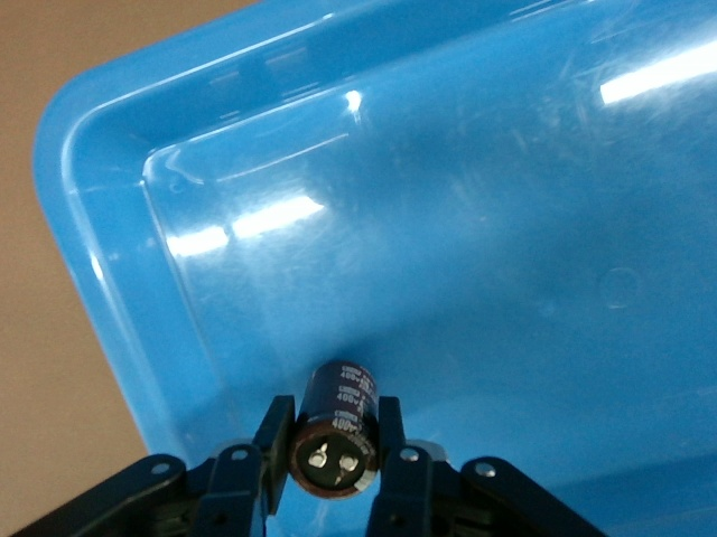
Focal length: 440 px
Question: Estimate how far from the lens the small black cylindrical capacitor at column 336, row 425 is.
Answer: 13.6 cm

Question: Say how far the small black cylindrical capacitor at column 336, row 425 is from point column 568, row 301.
Answer: 10.5 cm

Question: How far does the camera sit from point column 364, row 503?
Answer: 19.9 cm

